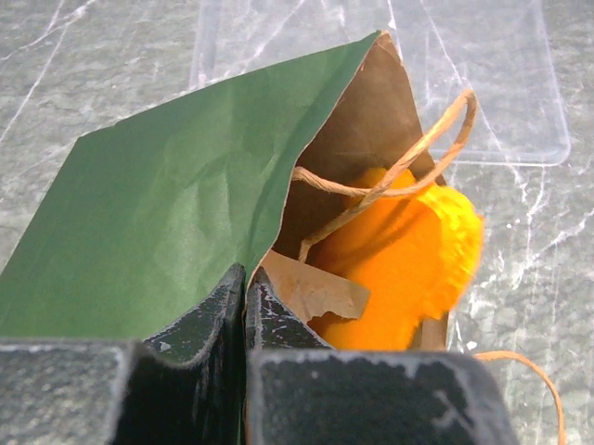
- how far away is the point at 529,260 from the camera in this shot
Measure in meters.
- about 0.389 meters
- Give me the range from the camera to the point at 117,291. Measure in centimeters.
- about 17.7 centimeters
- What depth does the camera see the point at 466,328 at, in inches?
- about 14.3 inches
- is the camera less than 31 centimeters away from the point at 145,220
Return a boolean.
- true
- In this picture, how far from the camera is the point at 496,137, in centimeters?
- about 42.9 centimeters
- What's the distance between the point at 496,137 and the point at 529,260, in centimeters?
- about 13.0 centimeters
